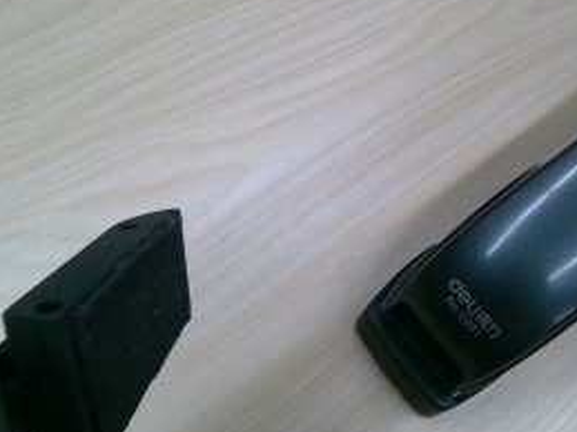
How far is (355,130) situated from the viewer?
22.3 cm

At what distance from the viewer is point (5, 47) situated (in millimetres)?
229

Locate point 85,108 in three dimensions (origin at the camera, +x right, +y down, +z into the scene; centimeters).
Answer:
(-8.3, -4.5, 21.8)

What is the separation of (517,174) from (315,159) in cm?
9.7

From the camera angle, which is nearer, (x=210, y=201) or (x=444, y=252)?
(x=444, y=252)

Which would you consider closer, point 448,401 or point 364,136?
point 448,401

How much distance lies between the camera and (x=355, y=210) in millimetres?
203

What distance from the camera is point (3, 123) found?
0.694 feet

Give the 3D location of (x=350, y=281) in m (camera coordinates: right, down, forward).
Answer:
(0.025, 0.026, 0.189)

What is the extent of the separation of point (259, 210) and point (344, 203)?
35 mm

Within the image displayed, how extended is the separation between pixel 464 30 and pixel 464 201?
0.363 feet

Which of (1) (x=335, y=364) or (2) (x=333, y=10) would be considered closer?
(1) (x=335, y=364)

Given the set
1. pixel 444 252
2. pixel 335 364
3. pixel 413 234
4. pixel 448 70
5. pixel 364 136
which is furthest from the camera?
pixel 448 70

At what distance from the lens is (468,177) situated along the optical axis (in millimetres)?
215

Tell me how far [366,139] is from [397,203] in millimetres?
35

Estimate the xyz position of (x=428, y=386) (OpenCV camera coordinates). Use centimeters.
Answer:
(4.7, 5.7, 15.6)

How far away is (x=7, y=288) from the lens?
18.1 cm

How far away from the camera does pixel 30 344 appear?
0.071 m

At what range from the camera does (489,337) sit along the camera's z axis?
137 mm

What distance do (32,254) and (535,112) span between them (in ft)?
0.768

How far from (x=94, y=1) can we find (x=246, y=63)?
77 mm

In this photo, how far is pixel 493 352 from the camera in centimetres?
13.6

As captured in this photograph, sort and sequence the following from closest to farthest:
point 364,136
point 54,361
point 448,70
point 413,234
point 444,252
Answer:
1. point 54,361
2. point 444,252
3. point 413,234
4. point 364,136
5. point 448,70
